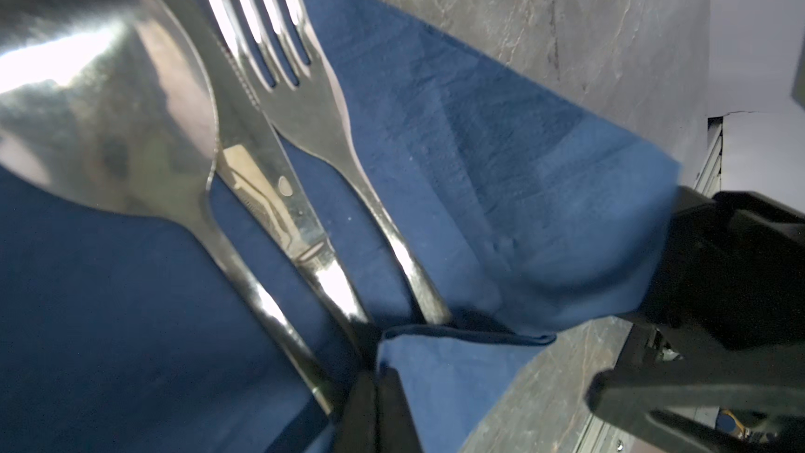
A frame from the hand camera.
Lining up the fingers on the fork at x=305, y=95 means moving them 2 cm to the left and 8 cm up.
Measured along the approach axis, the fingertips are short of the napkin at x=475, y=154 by 5 cm.
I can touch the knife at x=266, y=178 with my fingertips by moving 2 cm to the left, 6 cm up and 1 cm forward.
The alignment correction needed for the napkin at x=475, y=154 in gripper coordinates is 4 cm to the right and 5 cm up.
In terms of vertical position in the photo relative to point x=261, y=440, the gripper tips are further up.
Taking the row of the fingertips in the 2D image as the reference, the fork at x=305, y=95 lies above it.
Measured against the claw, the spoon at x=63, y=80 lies left.
